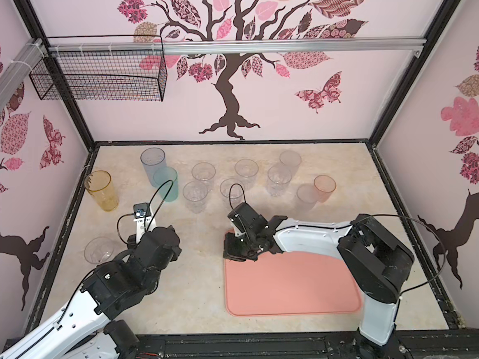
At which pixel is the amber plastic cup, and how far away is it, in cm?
(101, 188), 92.1 cm
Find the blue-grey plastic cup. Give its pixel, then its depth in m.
(153, 159), 1.043 m
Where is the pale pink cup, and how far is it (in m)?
(307, 194), 0.988 m
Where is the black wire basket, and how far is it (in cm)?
(140, 75), 81.6 cm
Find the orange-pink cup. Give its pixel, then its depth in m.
(325, 185), 1.006 m
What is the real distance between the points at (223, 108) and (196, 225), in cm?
46.2
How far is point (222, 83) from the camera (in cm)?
107.7
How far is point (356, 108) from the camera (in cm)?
118.7
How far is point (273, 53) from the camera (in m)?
0.991
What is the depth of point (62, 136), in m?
1.065
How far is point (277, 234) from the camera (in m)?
0.654
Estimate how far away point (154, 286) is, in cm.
56.9
